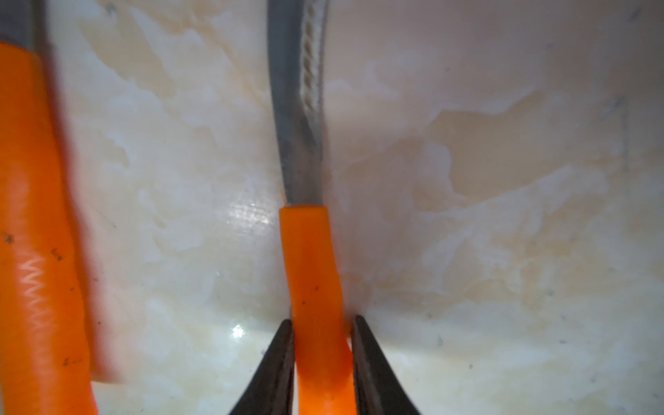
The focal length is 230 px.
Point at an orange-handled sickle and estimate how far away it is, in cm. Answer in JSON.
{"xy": [323, 356], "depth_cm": 8.3}
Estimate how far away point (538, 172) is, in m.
0.072
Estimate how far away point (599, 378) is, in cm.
9.6
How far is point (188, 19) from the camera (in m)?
0.065
